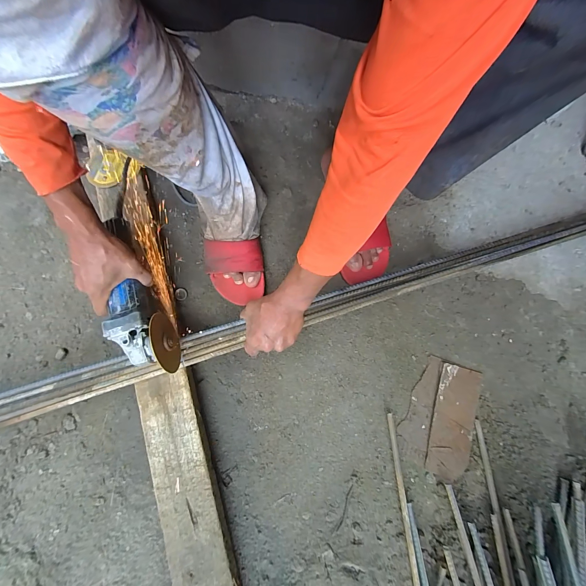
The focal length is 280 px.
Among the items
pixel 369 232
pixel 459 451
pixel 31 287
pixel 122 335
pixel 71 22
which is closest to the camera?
pixel 71 22

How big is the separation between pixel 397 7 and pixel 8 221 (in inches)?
30.40

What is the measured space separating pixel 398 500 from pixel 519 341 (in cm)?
38.3

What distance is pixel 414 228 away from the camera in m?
0.599

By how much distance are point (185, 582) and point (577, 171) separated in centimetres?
110.5

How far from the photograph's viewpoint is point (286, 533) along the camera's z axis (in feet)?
1.615

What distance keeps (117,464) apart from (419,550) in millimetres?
552

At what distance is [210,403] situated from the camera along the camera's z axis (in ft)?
1.755

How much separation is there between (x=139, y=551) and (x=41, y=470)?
0.789ft

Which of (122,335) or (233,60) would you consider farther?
(233,60)

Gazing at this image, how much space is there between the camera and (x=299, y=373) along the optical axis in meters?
0.542

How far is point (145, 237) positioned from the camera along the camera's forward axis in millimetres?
508

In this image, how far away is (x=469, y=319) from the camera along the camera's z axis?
559mm

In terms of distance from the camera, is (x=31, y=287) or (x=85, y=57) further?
(x=31, y=287)

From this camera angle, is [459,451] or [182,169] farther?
[459,451]

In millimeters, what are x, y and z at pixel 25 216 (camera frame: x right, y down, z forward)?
(-556, -158, 574)

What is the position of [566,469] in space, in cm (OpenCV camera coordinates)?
(49.1, 31.7, 49.5)

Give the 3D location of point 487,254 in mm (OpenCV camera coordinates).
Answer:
(361, -71, 513)

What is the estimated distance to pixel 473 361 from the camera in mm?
541

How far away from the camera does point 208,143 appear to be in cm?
36.5

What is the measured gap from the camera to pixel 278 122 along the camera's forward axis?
63.9 centimetres

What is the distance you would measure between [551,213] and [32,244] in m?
1.104

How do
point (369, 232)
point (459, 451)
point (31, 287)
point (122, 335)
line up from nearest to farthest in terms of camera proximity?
point (369, 232), point (122, 335), point (459, 451), point (31, 287)
